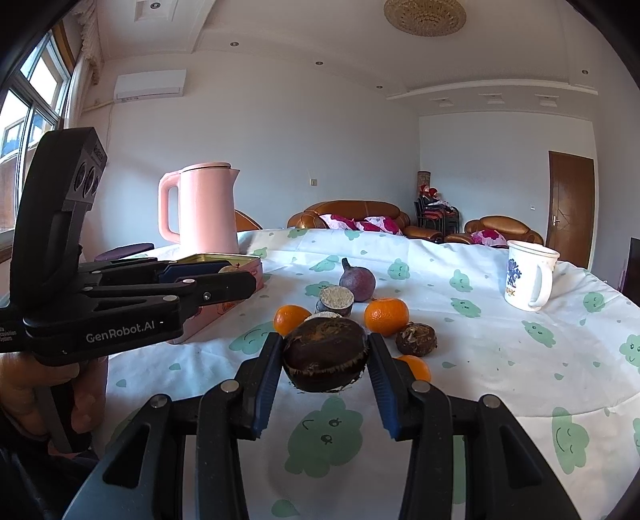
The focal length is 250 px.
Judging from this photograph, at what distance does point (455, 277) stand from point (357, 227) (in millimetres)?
2465

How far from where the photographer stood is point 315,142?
293.7 cm

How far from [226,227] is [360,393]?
45.3cm

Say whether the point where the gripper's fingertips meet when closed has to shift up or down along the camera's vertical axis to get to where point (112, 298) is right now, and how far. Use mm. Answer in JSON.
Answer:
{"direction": "up", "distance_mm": 26}

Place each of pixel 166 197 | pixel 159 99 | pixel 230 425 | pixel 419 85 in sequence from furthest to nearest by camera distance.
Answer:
1. pixel 419 85
2. pixel 159 99
3. pixel 166 197
4. pixel 230 425

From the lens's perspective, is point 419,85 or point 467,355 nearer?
point 467,355

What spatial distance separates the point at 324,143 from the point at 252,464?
11.401ft

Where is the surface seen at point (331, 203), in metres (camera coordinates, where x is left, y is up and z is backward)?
(-0.107, 0.935, -3.076)

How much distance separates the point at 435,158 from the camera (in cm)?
404.4

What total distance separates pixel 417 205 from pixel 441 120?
192.0cm

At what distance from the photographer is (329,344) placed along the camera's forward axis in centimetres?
10.3

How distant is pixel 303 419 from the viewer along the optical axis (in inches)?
5.75

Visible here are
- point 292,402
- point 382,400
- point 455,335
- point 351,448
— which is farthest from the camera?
point 455,335

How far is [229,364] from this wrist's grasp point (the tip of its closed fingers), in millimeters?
115

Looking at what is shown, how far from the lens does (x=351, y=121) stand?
316.7cm

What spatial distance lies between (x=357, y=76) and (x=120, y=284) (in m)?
4.054

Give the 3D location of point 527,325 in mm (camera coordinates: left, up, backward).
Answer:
(-276, -67, -241)

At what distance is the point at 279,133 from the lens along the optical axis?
261.1cm

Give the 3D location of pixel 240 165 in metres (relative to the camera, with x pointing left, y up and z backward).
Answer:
(0.933, 1.234, -2.458)

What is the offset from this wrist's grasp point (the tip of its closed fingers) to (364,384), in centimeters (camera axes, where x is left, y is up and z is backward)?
(-3.1, -5.0, -5.1)

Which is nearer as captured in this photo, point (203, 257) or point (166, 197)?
point (203, 257)

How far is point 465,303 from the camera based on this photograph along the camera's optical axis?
1.034 ft

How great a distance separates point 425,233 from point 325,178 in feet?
5.417

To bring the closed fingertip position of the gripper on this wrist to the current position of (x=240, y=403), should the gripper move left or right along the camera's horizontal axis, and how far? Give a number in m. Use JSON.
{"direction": "left", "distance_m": 0.029}

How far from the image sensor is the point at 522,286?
0.930ft

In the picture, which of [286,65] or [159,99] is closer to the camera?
[159,99]

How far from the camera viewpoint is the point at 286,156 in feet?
9.045
